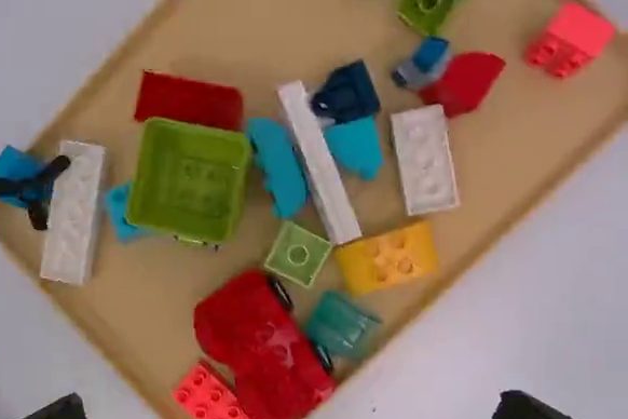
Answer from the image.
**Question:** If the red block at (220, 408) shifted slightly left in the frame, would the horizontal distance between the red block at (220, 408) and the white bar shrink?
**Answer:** no

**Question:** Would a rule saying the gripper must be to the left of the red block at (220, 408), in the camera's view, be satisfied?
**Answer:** no

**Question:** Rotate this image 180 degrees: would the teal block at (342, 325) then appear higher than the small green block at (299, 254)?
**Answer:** yes

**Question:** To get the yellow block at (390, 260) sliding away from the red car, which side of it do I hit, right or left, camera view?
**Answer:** left

